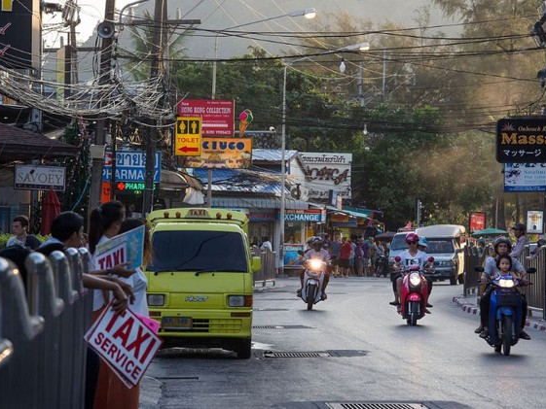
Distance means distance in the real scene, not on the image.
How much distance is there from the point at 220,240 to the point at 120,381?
8315mm

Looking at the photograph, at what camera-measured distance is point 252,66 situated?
7064cm

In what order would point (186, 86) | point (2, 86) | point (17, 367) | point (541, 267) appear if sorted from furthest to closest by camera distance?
1. point (186, 86)
2. point (541, 267)
3. point (2, 86)
4. point (17, 367)

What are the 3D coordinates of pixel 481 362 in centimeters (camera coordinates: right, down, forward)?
(264, 201, 1482)

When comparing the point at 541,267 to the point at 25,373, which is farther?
the point at 541,267

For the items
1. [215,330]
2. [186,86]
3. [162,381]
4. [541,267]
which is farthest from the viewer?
[186,86]

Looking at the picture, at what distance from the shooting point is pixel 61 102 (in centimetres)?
2439

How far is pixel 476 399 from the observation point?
439 inches

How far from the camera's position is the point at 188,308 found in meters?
15.4

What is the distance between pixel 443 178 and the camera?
71950mm

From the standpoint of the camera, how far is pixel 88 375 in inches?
329

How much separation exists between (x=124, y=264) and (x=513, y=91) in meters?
65.1

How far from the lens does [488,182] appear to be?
73353 mm

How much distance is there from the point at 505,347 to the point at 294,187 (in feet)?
165

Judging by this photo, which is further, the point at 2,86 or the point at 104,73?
the point at 104,73

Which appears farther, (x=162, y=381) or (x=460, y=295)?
(x=460, y=295)

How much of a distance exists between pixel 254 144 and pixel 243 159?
93.1 feet

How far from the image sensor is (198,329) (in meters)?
15.3

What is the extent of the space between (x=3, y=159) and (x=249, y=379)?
1610cm

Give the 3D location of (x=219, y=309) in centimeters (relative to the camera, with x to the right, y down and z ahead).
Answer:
(-70, 138, 1542)

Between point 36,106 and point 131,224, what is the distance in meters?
12.8

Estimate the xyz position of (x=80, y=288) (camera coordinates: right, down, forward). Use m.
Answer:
(-1.06, 0.46, 6.46)

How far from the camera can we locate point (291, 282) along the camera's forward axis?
1792 inches
